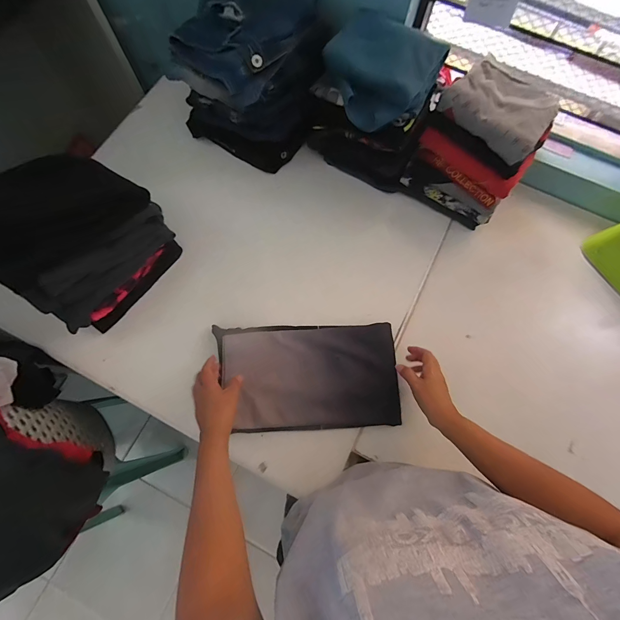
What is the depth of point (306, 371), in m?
0.53
